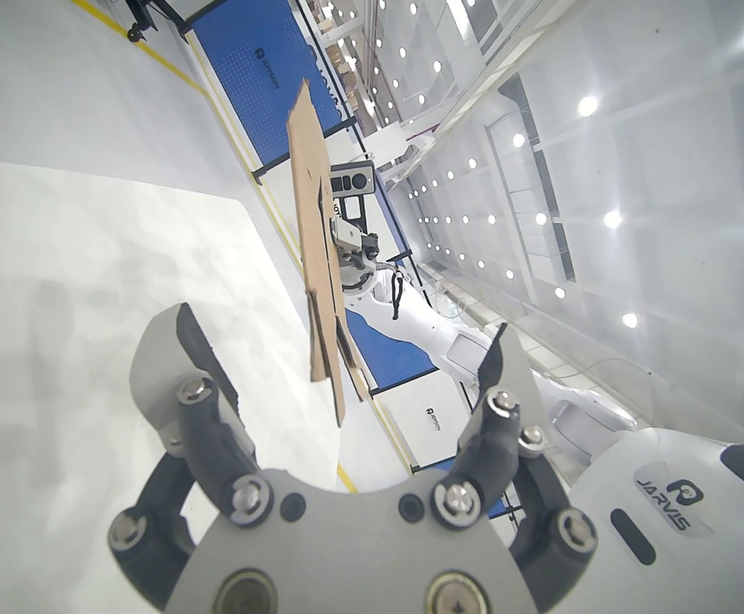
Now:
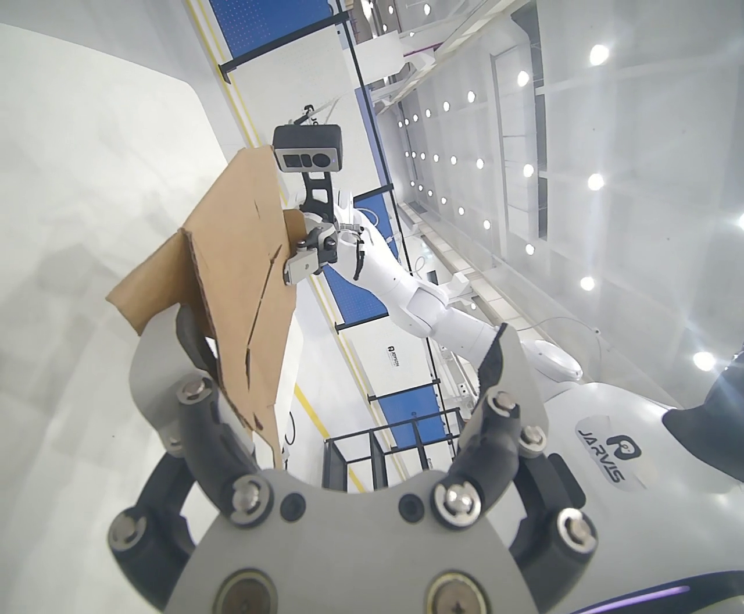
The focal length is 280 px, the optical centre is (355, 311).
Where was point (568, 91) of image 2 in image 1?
[565, 144]
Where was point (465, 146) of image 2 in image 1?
[474, 206]
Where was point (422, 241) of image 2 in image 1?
[446, 297]
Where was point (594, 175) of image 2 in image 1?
[610, 213]
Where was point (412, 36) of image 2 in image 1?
[411, 123]
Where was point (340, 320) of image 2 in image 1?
[374, 384]
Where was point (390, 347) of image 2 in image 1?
[429, 410]
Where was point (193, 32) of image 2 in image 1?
[229, 147]
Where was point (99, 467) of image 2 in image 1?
hidden
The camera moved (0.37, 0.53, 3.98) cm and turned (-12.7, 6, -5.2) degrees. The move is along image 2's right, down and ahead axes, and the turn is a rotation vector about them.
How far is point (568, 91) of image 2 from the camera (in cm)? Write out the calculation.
Same point in image 1: (565, 144)
Lens distortion: too large to triangulate
Depth by eye ≈ 333.3 cm
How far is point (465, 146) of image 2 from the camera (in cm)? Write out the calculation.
Same point in image 1: (474, 206)
Lens distortion: small
With the camera's turn undone = (474, 206) rotated by (12.7, -6, 5.2) degrees = (464, 145)
Shift in x = 464 - 465 = -1 px, too small to triangulate
Depth by eye ≈ 564.5 cm
